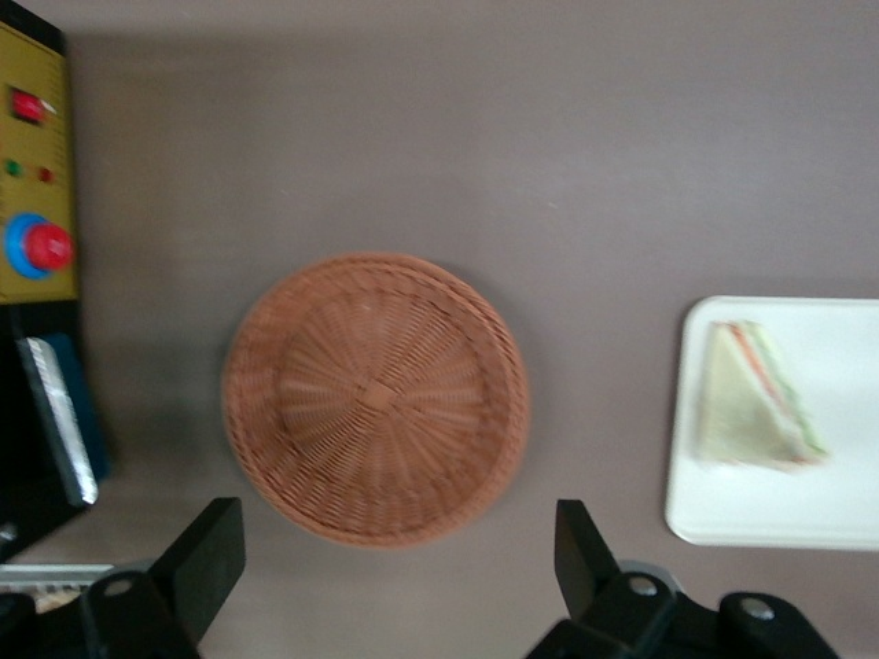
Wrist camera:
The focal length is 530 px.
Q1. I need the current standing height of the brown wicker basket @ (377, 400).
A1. 60 millimeters

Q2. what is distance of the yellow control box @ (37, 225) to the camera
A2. 467 millimeters

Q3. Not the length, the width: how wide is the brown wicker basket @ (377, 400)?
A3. 291 millimeters

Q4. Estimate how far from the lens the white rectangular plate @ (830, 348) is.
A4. 537 millimeters

